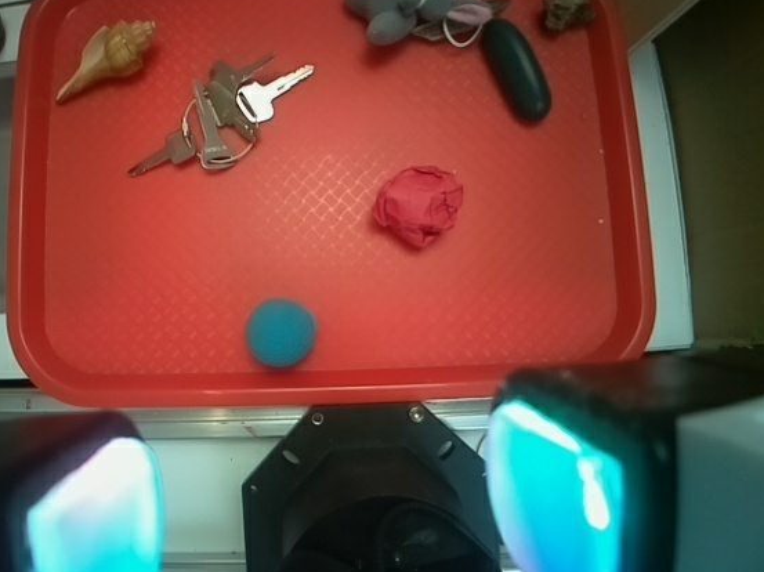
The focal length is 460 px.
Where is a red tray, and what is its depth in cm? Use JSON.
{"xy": [323, 257], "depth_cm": 29.2}
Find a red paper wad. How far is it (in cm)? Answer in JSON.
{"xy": [419, 203], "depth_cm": 25.5}
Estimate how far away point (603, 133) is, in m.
0.300
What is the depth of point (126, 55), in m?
0.274
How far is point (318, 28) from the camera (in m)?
0.302
